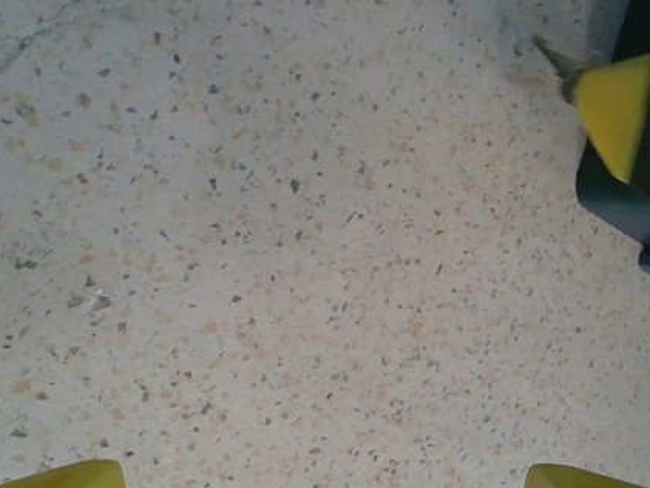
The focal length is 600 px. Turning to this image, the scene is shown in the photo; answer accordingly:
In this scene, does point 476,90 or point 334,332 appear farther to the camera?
point 476,90

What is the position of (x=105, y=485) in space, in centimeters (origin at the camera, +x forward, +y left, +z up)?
(8.4, 3.1, -3.5)

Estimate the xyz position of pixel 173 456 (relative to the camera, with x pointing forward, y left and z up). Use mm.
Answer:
(178, 46, -64)

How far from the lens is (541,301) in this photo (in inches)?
10.73

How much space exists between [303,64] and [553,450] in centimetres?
22.5

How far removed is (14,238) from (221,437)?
86 mm

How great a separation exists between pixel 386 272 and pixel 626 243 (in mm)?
158

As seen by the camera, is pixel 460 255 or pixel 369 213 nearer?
pixel 369 213

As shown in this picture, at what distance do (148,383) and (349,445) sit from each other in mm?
83

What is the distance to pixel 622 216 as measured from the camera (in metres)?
0.280

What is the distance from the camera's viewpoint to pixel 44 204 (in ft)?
0.492

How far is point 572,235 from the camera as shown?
0.916 feet

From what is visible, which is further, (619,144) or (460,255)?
(460,255)

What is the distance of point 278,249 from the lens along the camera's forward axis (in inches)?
7.50

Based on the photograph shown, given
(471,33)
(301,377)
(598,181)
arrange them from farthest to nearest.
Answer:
(598,181) → (471,33) → (301,377)

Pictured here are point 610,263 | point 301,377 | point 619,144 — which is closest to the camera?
point 619,144

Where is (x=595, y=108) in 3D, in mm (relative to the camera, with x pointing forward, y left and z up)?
(190, -84, 42)

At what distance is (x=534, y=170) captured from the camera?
10.15 inches

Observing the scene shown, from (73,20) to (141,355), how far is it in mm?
90

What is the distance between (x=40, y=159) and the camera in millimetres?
148

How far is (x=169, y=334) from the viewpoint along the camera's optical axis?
0.173 meters

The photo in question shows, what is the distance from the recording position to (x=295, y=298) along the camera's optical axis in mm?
197

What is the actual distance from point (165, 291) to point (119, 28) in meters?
0.071
